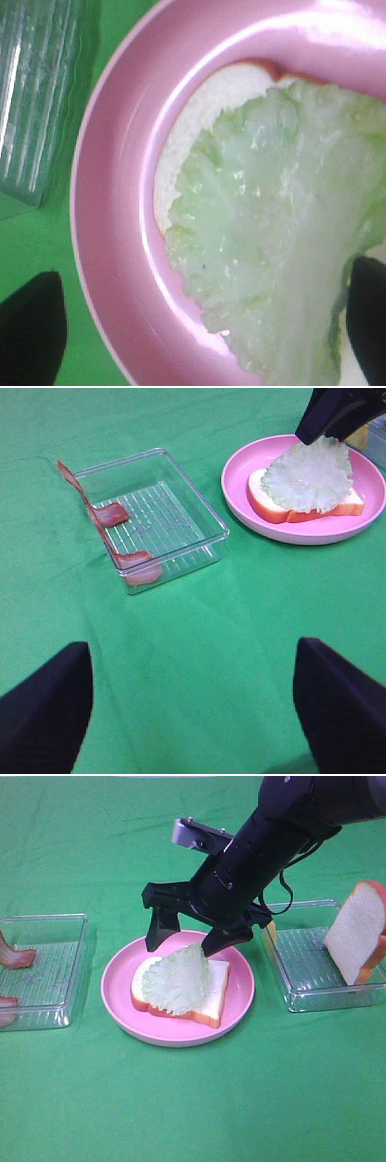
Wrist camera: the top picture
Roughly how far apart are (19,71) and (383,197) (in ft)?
0.716

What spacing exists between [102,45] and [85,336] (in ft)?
0.536

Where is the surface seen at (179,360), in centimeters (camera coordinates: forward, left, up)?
(22.5, 0.6, -8.0)

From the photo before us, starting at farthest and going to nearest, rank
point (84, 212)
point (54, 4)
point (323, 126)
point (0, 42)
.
1. point (0, 42)
2. point (54, 4)
3. point (84, 212)
4. point (323, 126)

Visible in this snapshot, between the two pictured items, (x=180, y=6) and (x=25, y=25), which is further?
(x=25, y=25)

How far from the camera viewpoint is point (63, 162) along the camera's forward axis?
268 millimetres

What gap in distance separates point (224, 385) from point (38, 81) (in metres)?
0.193

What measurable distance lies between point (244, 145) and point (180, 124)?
0.042 metres

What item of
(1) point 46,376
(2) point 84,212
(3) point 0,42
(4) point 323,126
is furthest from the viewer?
(3) point 0,42

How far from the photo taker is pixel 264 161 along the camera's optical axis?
6.95 inches

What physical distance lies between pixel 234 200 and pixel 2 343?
0.368ft

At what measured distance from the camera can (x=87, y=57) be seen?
0.253m

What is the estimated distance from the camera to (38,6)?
0.865 ft

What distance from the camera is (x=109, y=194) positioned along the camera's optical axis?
23.4cm

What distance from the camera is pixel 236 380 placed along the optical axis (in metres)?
0.218

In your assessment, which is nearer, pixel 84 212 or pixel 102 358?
pixel 84 212

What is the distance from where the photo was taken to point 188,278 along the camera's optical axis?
198 millimetres

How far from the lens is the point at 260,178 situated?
177mm

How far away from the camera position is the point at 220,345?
22.2cm

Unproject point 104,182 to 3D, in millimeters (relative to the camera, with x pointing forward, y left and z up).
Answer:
(233, 44, 5)

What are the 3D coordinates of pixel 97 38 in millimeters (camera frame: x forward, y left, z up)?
(249, 51, 84)

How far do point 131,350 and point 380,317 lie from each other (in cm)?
14.9

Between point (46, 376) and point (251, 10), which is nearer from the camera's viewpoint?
point (46, 376)
